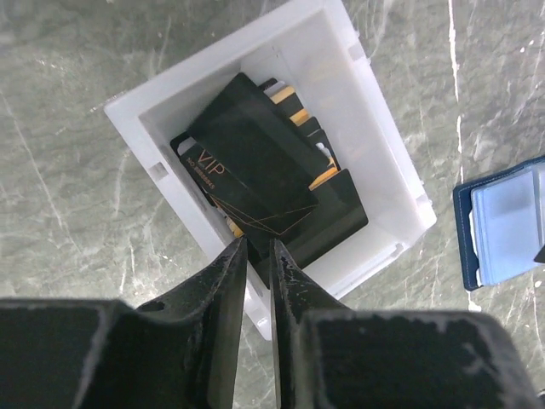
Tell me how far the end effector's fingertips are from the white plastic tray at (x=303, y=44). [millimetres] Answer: My estimate: 113 mm.
